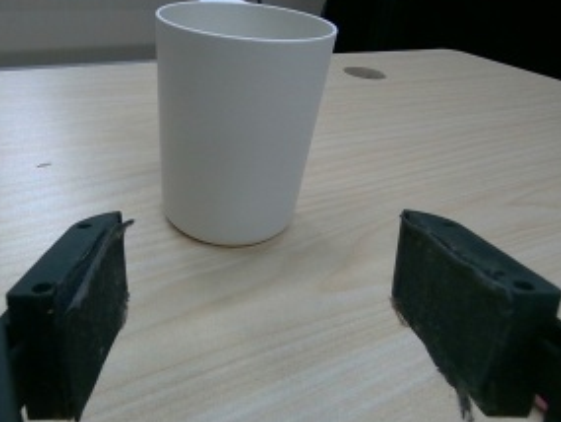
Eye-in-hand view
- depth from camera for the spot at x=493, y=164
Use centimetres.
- Roughly 33.1 cm.
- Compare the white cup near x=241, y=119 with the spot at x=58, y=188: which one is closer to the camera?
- I'd say the white cup near x=241, y=119.
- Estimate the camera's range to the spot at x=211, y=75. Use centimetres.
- Around 15.4 cm.
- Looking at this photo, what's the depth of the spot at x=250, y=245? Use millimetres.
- Approximately 209 mm.
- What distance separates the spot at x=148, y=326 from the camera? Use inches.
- Close to 6.2 in.
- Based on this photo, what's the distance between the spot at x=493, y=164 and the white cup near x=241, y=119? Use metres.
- Straight line: 0.237 m.
